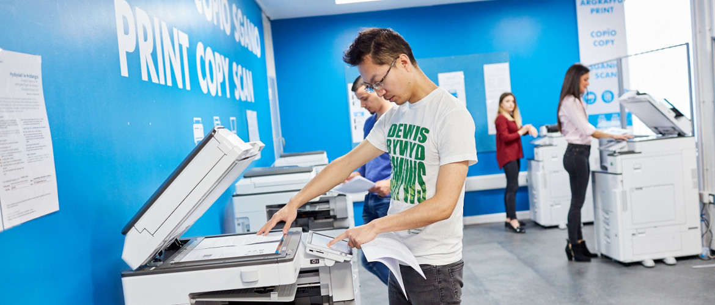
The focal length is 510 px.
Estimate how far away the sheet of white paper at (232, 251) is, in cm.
145.6
